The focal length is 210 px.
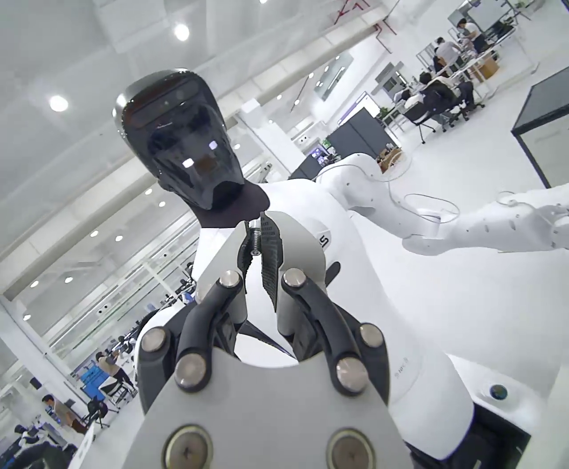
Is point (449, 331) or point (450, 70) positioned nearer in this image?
point (449, 331)

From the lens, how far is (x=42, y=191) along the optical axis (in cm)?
337.0

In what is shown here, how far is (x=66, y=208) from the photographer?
3784 millimetres

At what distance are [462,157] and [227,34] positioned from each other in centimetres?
432.6

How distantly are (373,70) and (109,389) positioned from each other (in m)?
9.868

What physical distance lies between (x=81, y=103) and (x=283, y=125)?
468.6cm

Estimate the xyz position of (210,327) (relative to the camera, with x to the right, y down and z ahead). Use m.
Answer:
(-0.021, 0.033, 0.071)

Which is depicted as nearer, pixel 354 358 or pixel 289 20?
pixel 354 358

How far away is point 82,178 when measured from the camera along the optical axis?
12.377 ft

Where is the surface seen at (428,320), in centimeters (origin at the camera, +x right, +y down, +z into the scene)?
(100.5, 59.7, 129.6)

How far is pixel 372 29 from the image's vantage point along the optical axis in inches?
199.72

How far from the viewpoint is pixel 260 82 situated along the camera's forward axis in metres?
4.703

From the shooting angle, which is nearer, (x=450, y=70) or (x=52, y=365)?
(x=450, y=70)

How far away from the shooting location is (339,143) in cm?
395.4

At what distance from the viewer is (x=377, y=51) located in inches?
202.16

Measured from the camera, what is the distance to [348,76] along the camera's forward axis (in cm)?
572.8

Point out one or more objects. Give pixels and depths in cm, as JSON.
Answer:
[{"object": "small threaded bolt", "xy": [254, 243], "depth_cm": 12.4}]

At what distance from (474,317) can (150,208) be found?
6147 millimetres
